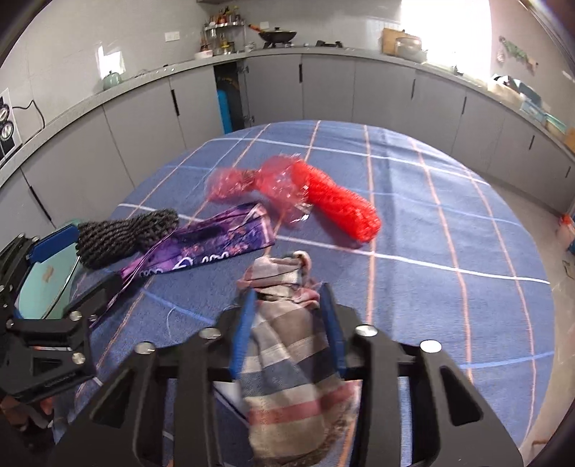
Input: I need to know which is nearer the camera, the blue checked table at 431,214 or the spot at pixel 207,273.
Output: spot at pixel 207,273
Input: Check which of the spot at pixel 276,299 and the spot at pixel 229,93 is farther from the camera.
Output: spot at pixel 229,93
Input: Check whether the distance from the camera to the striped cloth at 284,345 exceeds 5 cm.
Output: yes
